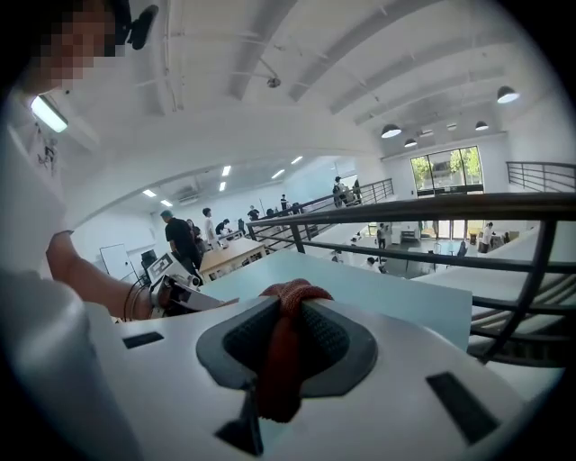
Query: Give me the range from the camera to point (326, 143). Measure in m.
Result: About 3.378 metres.
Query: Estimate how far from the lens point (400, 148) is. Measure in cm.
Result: Approximately 444.8 centimetres.
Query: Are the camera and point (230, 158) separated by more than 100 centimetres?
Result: Yes.
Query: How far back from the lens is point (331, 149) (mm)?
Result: It's 3490 millimetres away.
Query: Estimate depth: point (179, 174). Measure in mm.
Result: The depth is 1788 millimetres.
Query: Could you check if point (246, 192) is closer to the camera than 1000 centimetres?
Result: Yes.
